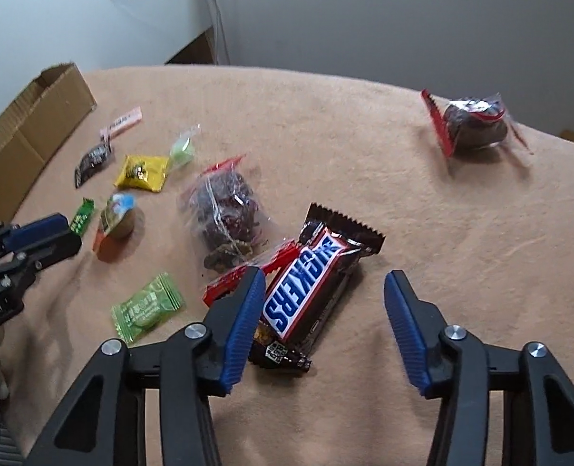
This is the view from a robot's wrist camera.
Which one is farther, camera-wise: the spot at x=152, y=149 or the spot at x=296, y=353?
spot at x=152, y=149

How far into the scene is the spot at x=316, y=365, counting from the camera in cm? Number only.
12.5

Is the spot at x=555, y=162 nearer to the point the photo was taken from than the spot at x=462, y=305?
no

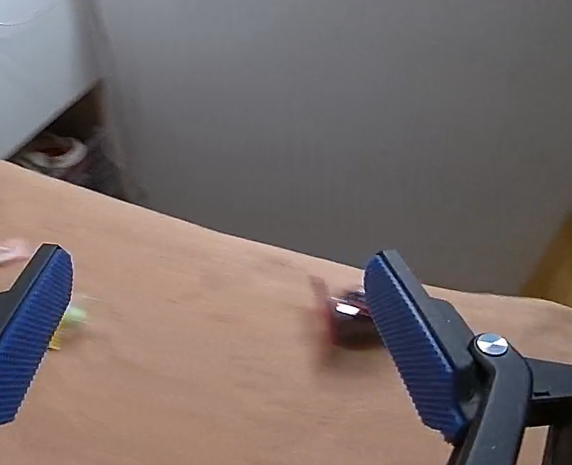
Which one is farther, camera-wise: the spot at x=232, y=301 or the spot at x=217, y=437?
spot at x=232, y=301

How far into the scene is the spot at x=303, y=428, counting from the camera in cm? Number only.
24.9

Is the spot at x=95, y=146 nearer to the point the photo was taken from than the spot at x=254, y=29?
no

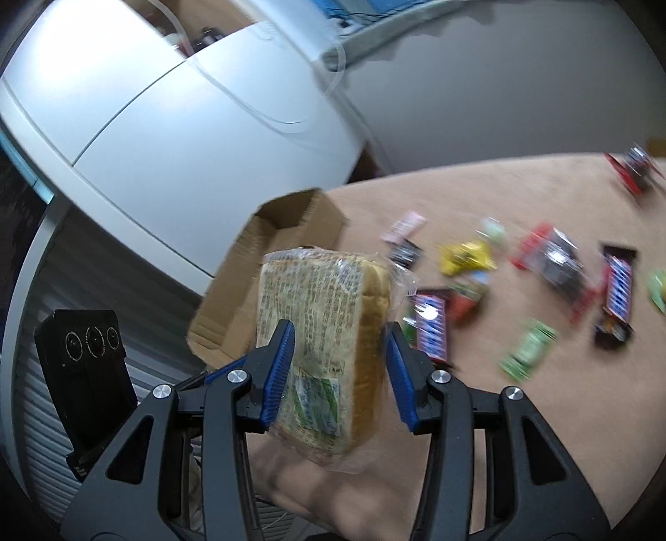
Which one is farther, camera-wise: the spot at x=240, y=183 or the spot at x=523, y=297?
spot at x=240, y=183

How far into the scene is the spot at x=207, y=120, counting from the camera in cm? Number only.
39.5

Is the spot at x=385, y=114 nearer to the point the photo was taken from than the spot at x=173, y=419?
no

